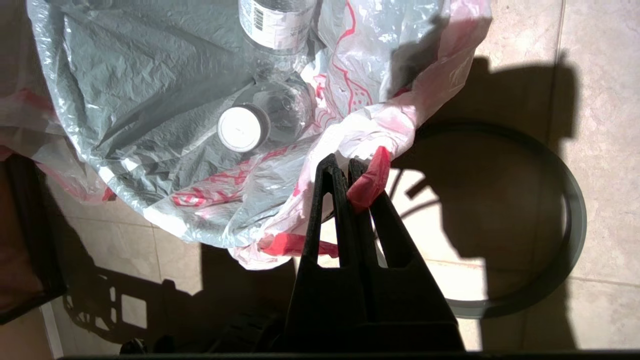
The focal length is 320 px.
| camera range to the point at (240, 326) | 46 cm |
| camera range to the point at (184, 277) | 60 cm |
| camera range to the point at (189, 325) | 62 cm |
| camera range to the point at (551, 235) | 38 cm |
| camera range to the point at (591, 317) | 39 cm |
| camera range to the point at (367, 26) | 17 cm |
